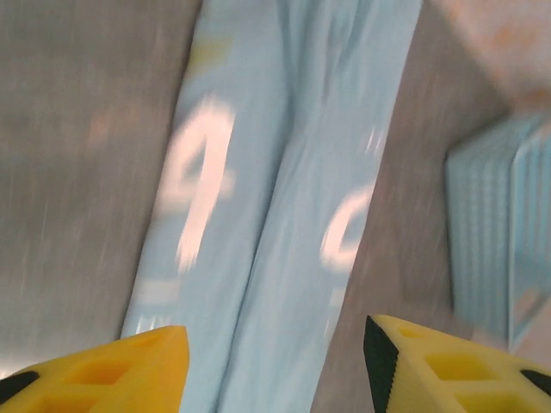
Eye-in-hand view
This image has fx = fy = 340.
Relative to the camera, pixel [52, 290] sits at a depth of 21.0 centimeters.
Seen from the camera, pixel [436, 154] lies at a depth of 41.7 centimeters.
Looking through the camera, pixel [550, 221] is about 53.5 centimeters away.
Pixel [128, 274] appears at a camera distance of 23.4 centimeters.
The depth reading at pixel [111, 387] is 6.0 centimeters.
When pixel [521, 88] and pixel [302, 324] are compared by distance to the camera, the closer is pixel [302, 324].
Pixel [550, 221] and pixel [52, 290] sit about 66.8 centimeters from each other.
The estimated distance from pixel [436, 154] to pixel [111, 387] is 43.7 centimeters.
